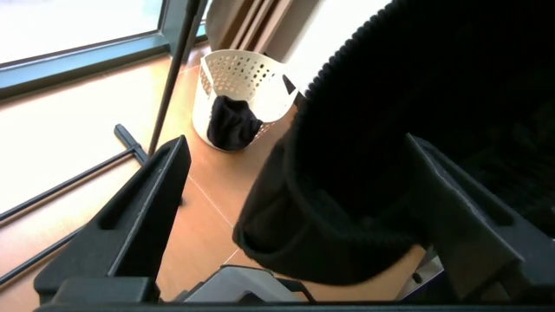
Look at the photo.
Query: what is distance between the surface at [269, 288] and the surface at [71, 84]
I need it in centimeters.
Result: 107.9 cm
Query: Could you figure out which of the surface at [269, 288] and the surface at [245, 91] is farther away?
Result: The surface at [245, 91]
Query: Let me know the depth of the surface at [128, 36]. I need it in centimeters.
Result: 127.2 cm
